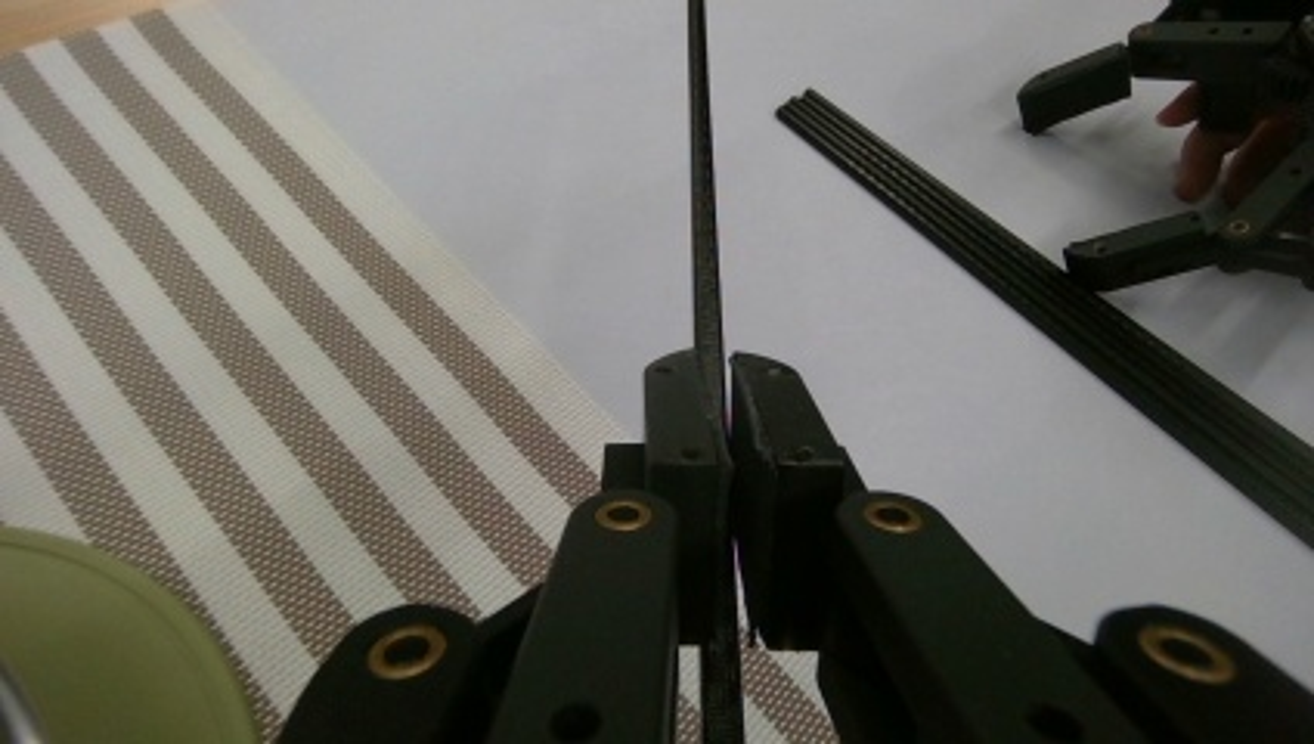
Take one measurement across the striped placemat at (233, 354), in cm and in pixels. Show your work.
Actual span ≈ 12.6 cm
Endpoints: (51, 533), (392, 199)
Span in pixels = sqrt((392 - 51)^2 + (533 - 199)^2) = 477 px
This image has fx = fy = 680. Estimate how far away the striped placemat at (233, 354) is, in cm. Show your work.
Distance from the camera = focal length * actual span / span in pixels = 680 * 12.6 / 477 = 18.0 cm
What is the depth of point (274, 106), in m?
0.232
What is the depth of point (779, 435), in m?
0.081
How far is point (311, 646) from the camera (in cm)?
15.5
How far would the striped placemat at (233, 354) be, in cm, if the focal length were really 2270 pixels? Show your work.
Distance from the camera = focal length * actual span / span in pixels = 2270 * 12.6 / 477 = 60.0 cm
